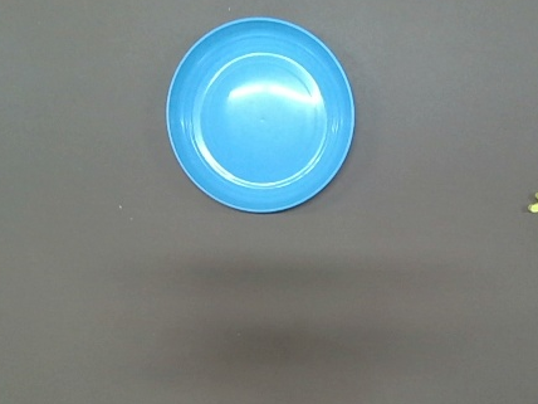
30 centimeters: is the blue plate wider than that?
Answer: nope
